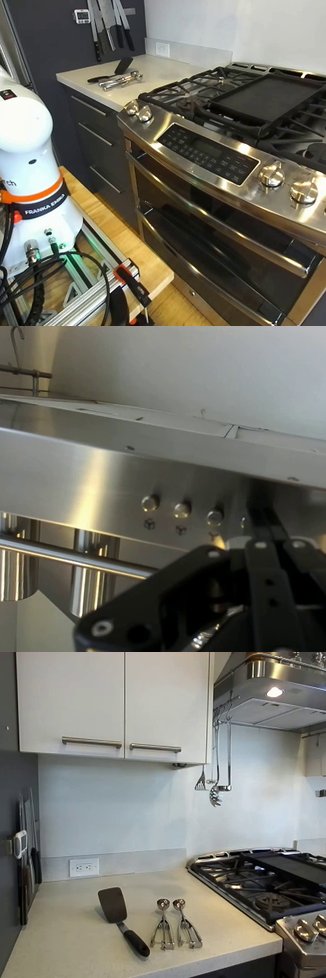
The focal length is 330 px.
Camera-wise, the point at x=235, y=631 or the rail located at x=40, y=548, which is closer? Tell me briefly. The nearer one is the point at x=235, y=631.
Give the 3D distance separating the point at x=74, y=496 and the rail located at x=40, y=548. In m, please. Tell me briefly. Close to 0.059m.
Which has the larger depth value, the point at x=74, y=496 or the point at x=54, y=392? Tell me briefly. Farther: the point at x=54, y=392
Would the point at x=43, y=607 be farther from the viewpoint than the point at x=246, y=369? Yes
Between the point at x=174, y=544 and the point at x=141, y=343, what's the distance? In m, please. Tell me briefly. That's roughly 0.544m.
Nearer to camera: the point at x=141, y=343, or the point at x=174, y=544? Tell me briefly. That would be the point at x=174, y=544.
